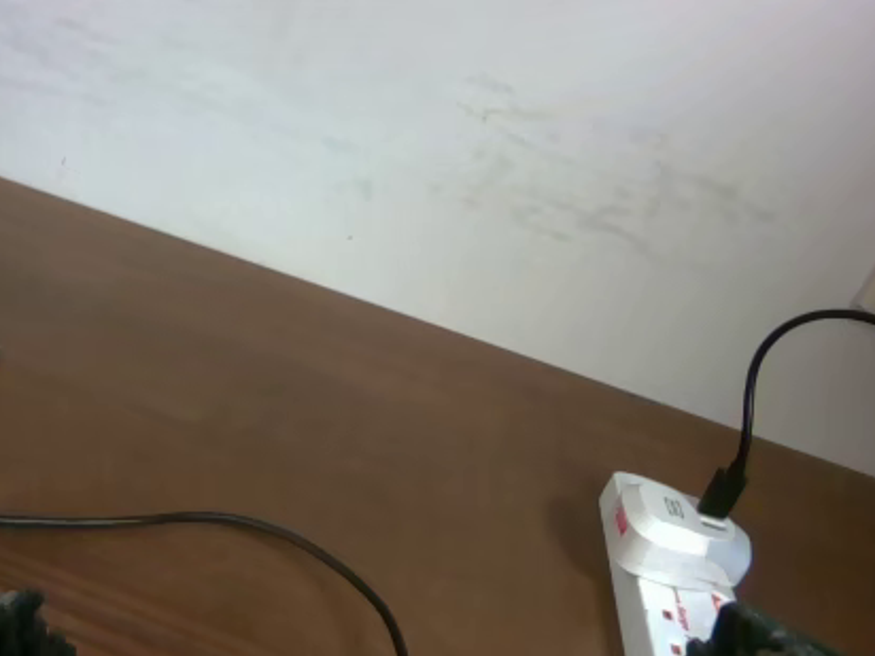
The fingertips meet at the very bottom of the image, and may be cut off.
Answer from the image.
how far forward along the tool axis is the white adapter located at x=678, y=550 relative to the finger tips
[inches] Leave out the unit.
8.3
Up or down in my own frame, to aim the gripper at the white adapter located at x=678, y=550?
down
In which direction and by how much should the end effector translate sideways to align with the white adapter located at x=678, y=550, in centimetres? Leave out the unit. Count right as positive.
+15.0
